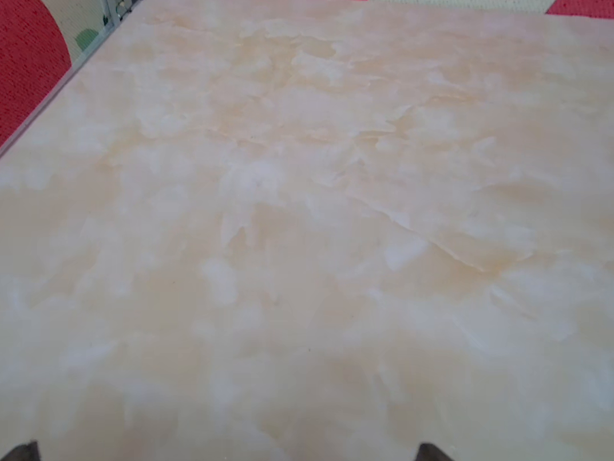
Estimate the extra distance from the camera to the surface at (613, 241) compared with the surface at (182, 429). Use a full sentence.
Relative to the surface at (182, 429), the surface at (613, 241) is further back by 8.3 cm.
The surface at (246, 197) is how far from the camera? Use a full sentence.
Looking through the camera, the surface at (246, 197) is about 21.1 cm away.
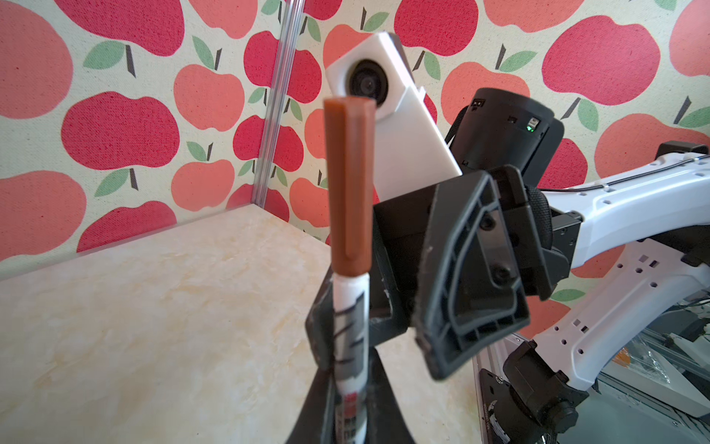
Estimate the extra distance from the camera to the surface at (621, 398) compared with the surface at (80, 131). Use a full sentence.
Relative to the surface at (80, 131), the surface at (621, 398) is further back by 17.6 cm.
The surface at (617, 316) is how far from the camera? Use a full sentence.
Looking through the camera, the surface at (617, 316) is about 30.5 cm away.
